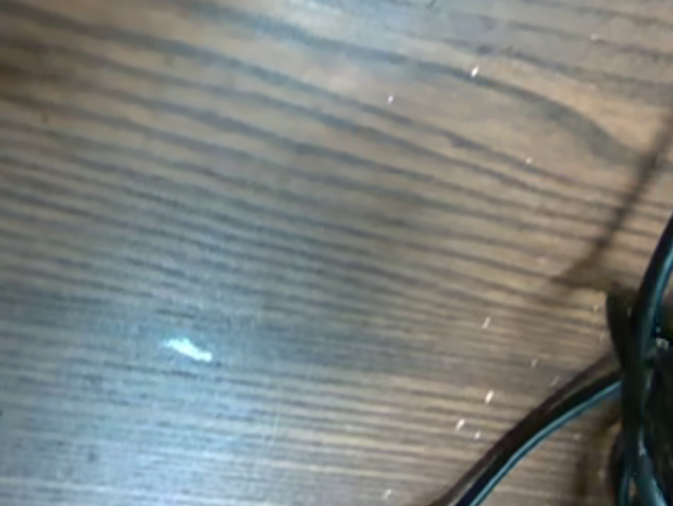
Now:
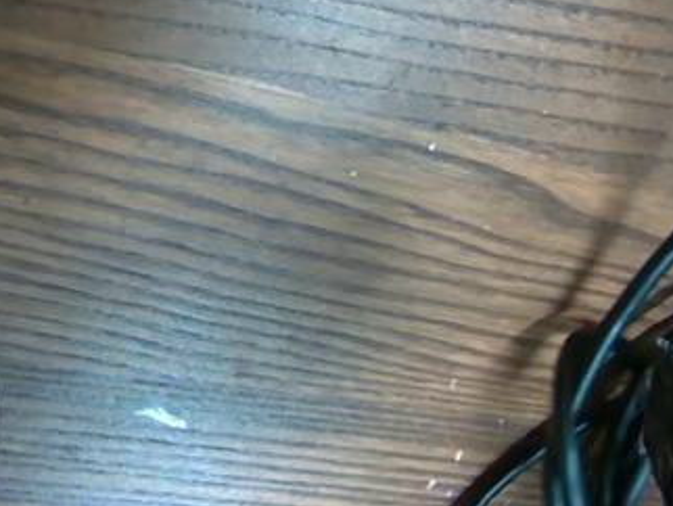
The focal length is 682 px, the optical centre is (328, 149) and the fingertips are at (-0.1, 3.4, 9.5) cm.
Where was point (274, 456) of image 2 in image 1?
[301, 392]
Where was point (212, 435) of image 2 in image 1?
[237, 369]
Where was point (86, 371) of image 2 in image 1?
[110, 299]
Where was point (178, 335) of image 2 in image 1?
[205, 265]
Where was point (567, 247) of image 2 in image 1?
[610, 184]
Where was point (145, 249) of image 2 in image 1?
[170, 174]
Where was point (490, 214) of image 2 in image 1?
[532, 146]
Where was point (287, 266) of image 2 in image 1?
[319, 196]
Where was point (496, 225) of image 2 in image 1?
[539, 158]
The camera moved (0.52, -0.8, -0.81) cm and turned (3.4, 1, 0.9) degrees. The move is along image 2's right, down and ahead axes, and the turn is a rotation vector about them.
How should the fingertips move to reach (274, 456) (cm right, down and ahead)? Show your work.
Match in image 1: (301, 392)
Lens distortion: small
With the camera's turn undone = (301, 392) rotated by (-3.4, -1, -0.9) degrees = (293, 439)
Parallax in x = 293 - 274 = 19 px
Pixels from centre = 293 - 328 = -35 px
Depth = (focal length * move right - pixels from centre * move ahead) / parallax = (682 * 0.52 - (-35) * (-0.81)) / 19 = (354.64 - 28.35) / 19 = 326.29 / 19 = 17.2 cm
Right of the camera = (x - centre x) * depth / focal length = (274 - 328) * 17.2 / 682 = -1.4 cm
Down from the camera = (y - centre y) * depth / focal length = (456 - 149) * 17.2 / 682 = 7.7 cm
From the fingertips = (right, down, depth) - fingertips = (-1.4, 7.7, 17.2) - (-0.1, 3.4, 9.5) = (-1.3, 4.3, 7.7) cm
Is that point where the fingertips would close? no
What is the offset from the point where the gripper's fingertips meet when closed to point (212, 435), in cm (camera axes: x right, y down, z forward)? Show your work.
Match in image 1: (237, 369)
Lens distortion: small, but there's too little parallax to triangulate reliably
Depth: about 16.6 cm
Right of the camera = (x - centre x) * depth / focal length = (212 - 328) * 16.6 / 682 = -2.8 cm
Down from the camera = (y - centre y) * depth / focal length = (435 - 149) * 16.6 / 682 = 7.0 cm
From the fingertips = (right, down, depth) - fingertips = (-2.8, 7.0, 16.6) - (-0.1, 3.4, 9.5) = (-2.7, 3.6, 7.1) cm
Is that point where the fingertips would close? no
